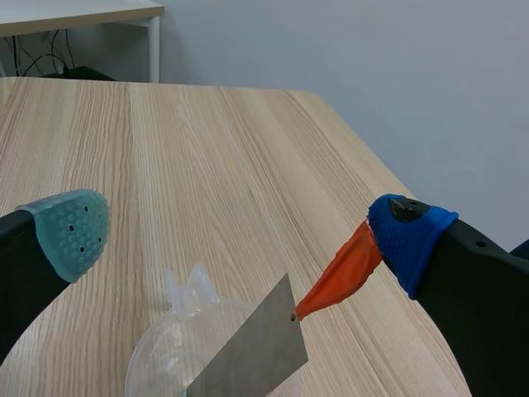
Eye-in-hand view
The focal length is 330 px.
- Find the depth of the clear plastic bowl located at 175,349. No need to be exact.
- 260 mm.
